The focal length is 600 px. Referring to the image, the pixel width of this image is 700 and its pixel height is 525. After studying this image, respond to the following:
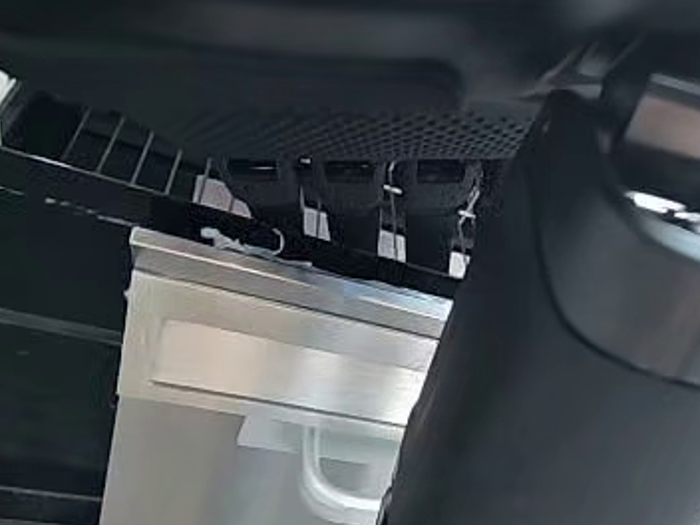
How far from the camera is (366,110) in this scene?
0.066m

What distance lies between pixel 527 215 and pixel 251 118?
3.5cm

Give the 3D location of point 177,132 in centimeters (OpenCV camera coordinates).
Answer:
(-2.0, -1.5, 7.2)

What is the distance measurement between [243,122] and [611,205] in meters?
0.045

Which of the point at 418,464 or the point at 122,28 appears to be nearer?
the point at 122,28

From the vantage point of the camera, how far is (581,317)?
0.060 metres

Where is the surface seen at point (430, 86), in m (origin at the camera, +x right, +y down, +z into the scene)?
(0.008, -0.018, 0.061)

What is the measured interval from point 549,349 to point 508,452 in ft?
0.048

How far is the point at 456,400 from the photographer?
7.4 cm

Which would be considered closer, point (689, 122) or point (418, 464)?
point (689, 122)

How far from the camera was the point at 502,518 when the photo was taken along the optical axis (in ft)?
0.238

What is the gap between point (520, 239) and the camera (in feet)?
0.214

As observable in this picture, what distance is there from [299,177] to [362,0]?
74 mm

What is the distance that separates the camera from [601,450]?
64mm

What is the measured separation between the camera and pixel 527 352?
6.5cm

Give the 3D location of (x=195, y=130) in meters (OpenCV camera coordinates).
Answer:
(-0.018, -0.015, 0.072)

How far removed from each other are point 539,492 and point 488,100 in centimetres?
4.6

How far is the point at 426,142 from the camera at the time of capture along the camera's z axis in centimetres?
8.2

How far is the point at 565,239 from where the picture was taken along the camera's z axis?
61 mm

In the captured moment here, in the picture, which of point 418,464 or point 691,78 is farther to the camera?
point 418,464

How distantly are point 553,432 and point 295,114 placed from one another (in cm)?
4.9
